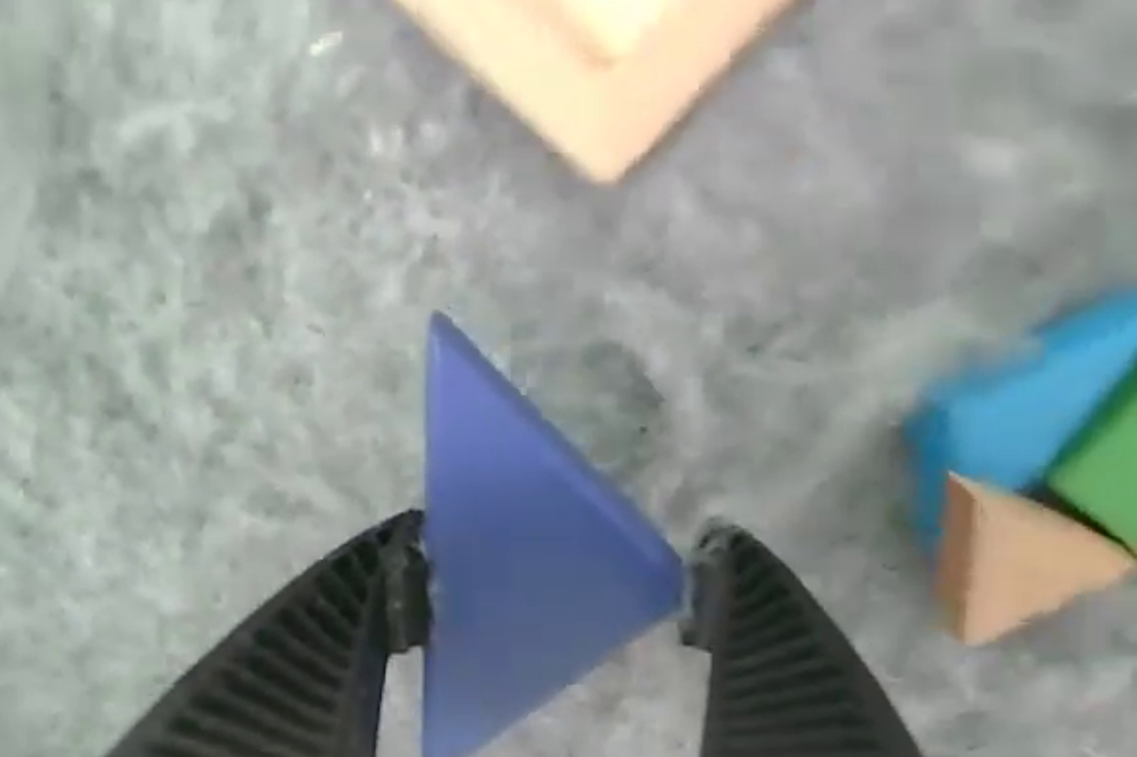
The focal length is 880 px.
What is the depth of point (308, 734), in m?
0.087
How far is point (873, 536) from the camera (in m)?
0.147
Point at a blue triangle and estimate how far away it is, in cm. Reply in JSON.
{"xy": [521, 542], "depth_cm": 12.5}
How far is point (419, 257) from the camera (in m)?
0.127
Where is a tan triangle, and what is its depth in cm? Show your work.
Pixel: (1010, 556)
Edge pixels: (1000, 636), (1046, 507)
Span in the image = sqrt((1046 - 1000)^2 + (636 - 507)^2) = 137 px
Physical span ≈ 2.2 cm
Distance from the camera = focal length * physical span / span in the image = 880 * 2.2 / 137 = 14.1 cm
